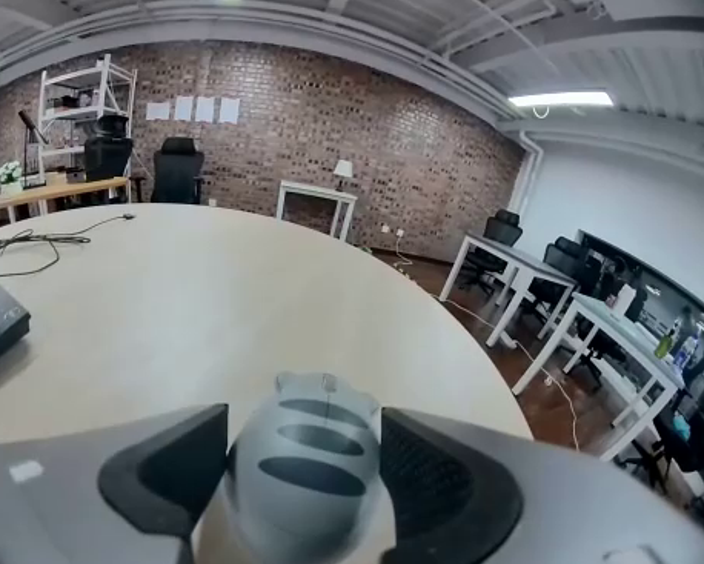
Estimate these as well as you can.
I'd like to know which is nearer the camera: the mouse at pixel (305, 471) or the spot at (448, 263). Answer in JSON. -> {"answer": "mouse at pixel (305, 471)"}
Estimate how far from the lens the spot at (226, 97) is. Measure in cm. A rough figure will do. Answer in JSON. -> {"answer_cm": 193}
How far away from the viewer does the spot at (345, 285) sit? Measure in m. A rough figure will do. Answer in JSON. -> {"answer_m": 0.32}
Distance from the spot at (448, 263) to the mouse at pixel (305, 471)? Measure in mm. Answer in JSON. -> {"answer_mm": 4068}
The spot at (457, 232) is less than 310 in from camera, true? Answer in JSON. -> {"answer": true}
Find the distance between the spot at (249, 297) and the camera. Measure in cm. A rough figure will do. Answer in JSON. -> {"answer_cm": 23}
